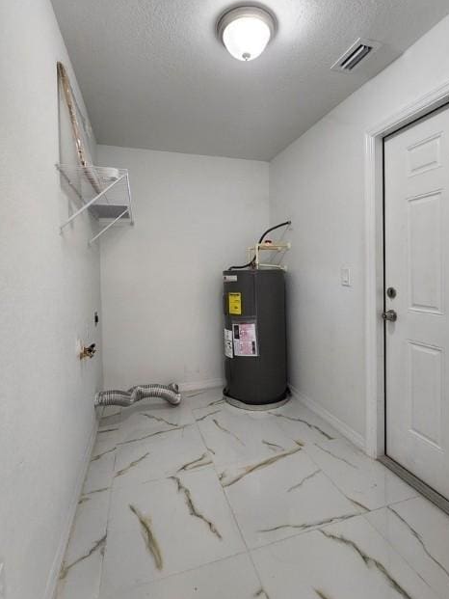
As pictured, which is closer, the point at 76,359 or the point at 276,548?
the point at 276,548

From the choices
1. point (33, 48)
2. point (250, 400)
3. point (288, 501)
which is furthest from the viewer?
point (250, 400)

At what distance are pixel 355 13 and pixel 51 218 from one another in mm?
1622

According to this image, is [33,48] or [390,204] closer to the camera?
[33,48]

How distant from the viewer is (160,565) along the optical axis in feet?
4.20

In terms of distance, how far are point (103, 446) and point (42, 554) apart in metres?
1.07

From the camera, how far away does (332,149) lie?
206 cm

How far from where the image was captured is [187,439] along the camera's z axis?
2162 millimetres

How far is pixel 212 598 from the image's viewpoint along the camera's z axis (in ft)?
3.79

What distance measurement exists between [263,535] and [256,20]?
2.31 m

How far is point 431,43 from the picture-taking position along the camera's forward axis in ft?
4.31

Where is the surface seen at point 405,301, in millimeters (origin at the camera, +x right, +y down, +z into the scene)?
(1072, 4, 1712)

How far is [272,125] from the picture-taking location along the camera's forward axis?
7.38 ft

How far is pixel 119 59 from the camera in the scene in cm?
151

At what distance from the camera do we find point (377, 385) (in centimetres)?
189

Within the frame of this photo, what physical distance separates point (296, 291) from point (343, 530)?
5.57 ft

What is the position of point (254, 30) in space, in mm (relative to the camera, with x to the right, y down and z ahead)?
(139, -1226, 1229)

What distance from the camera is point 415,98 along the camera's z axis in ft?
4.68

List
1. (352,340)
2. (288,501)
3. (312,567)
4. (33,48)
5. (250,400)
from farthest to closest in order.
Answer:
(250,400) → (352,340) → (288,501) → (312,567) → (33,48)

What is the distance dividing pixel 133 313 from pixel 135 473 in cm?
136

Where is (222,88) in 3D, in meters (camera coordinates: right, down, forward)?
(-0.01, -1.35, 1.76)

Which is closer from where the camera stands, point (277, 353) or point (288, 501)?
point (288, 501)

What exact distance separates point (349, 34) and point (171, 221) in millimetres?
1935
